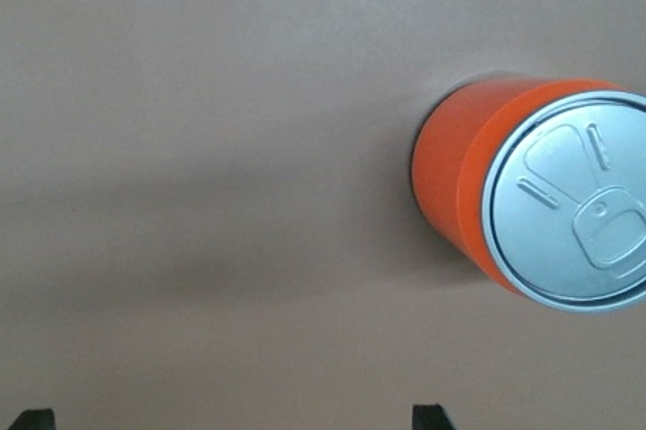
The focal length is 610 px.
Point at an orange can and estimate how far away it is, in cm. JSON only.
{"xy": [568, 184], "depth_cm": 43.2}
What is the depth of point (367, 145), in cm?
63.0
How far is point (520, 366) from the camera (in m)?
0.68
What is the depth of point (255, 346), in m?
0.68
